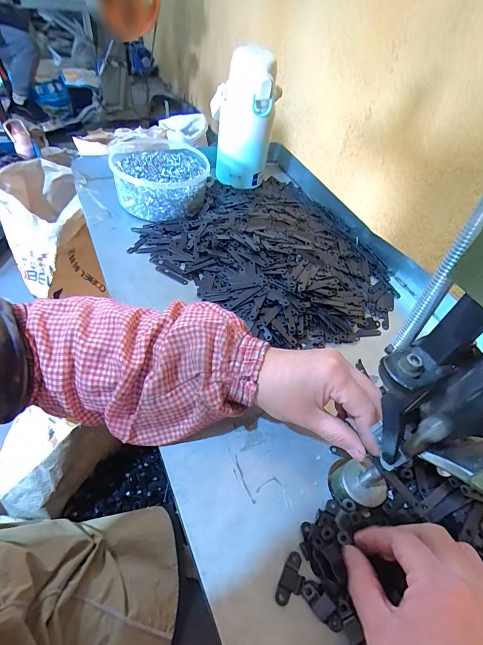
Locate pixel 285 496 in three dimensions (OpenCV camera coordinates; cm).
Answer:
(3.8, 15.2, 29.0)

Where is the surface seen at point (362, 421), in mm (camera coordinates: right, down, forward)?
(96, 79, 265)

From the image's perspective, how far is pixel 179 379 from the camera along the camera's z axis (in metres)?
0.28

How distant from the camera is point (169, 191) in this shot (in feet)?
1.63

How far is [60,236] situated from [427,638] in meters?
1.05

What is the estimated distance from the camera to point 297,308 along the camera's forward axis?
409mm

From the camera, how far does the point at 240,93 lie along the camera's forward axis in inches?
20.81

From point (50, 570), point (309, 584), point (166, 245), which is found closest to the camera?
point (309, 584)

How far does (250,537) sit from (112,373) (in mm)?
175

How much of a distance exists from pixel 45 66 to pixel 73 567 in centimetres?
264.0

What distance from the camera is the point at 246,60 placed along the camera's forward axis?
0.50 m

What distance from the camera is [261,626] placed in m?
0.23

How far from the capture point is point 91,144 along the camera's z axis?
1163 millimetres

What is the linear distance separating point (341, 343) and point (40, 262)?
94.3 cm

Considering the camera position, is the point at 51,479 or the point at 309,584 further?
the point at 51,479

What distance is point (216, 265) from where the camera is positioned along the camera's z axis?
1.493ft

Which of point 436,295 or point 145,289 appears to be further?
point 145,289

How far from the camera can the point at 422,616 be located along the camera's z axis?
0.582 feet

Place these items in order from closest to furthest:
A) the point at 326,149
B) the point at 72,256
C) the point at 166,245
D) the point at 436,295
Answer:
the point at 436,295, the point at 166,245, the point at 72,256, the point at 326,149

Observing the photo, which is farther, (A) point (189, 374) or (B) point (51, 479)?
(B) point (51, 479)

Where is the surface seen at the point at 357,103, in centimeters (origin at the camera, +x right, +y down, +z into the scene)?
(48.1, -90.3, 137.3)

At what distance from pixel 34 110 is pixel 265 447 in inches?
107.14

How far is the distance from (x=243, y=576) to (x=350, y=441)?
131 millimetres
